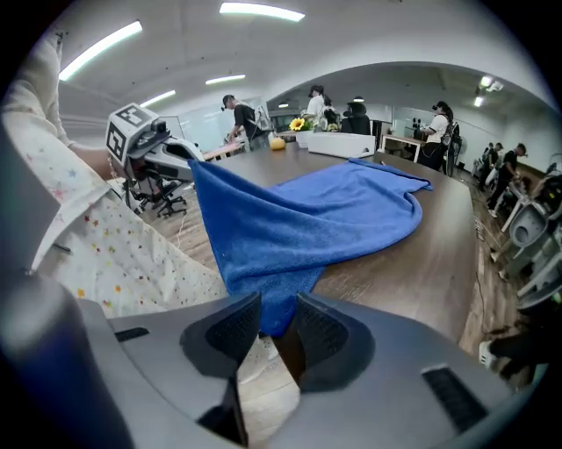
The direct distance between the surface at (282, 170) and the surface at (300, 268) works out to 35 cm.
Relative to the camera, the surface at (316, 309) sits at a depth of 8 cm.
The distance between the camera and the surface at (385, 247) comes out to 13 cm.
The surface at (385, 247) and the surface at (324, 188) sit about 17 cm from each other.
